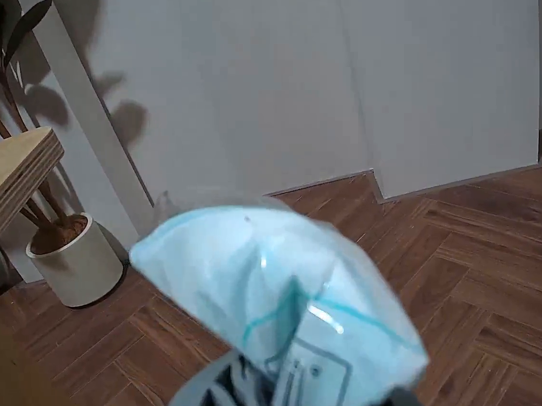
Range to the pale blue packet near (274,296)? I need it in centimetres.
roughly 9.9 cm

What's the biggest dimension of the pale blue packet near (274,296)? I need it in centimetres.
roughly 5.9 cm

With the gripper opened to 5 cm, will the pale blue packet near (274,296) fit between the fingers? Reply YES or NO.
YES

